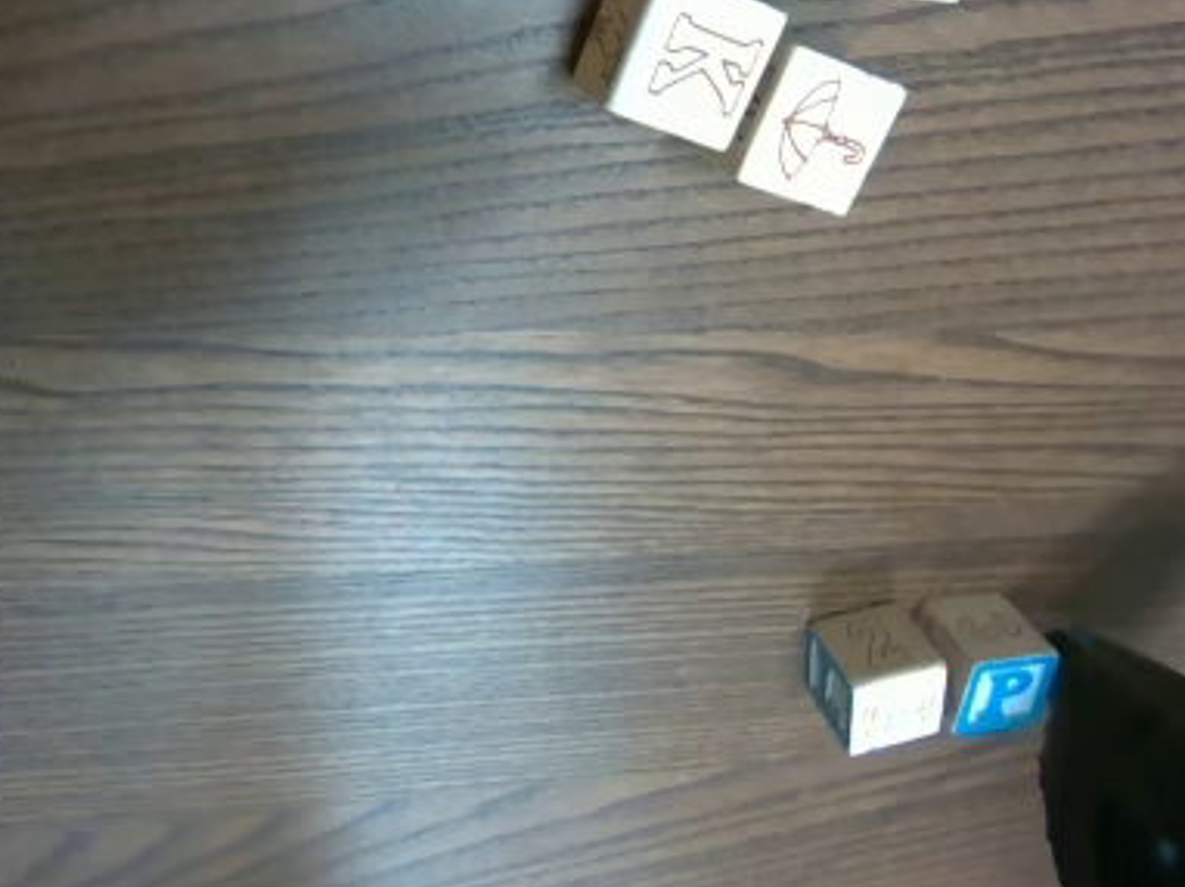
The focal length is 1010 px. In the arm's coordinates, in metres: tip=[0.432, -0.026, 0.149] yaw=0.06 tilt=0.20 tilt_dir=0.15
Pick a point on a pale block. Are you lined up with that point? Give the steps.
Pale block: at (674, 57)
Where the gripper would land: (368, 214)
Error right in the image ≈ 0.060 m
Error up in the image ≈ 0.038 m
Image right, in the arm's axes = (cos(yaw), sin(yaw)) = (cos(0.06), sin(0.06)) = (0.998, 0.060)
Image up, in the arm's axes = (-sin(yaw), cos(yaw)) = (-0.060, 0.998)
Move = error right × image right + error up × image up = 0.060 × (0.998, 0.060) + 0.038 × (-0.060, 0.998) = (0.058, 0.042) m
Goal = tip + move = (0.432, -0.026) + (0.058, 0.042) = (0.490, 0.016) m
Distance to move = √(0.058² + 0.042²) = 0.072 m
Lined up (within 0.02 m)? 0.072 ≥ 0.02, so no
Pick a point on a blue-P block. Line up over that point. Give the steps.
Blue-P block: at (1006, 693)
Where the gripper would land: (368, 214)
Error right in the image ≈ 0.187 m
Error up in the image ≈ -0.155 m
Image right, in the arm's axes = (cos(yaw), sin(yaw)) = (cos(0.06), sin(0.06)) = (0.998, 0.060)
Image up, in the arm's axes = (-sin(yaw), cos(yaw)) = (-0.060, 0.998)
Move = error right × image right + error up × image up = 0.187 × (0.998, 0.060) + (-0.155) × (-0.060, 0.998) = (0.196, -0.143) m
Goal = tip + move = (0.432, -0.026) + (0.196, -0.143) = (0.628, -0.169) m
Distance to move = √(0.196² + (-0.143)²) = 0.243 m
Lined up to begin with (within 0.02 m)? 0.243 ≥ 0.02, so no
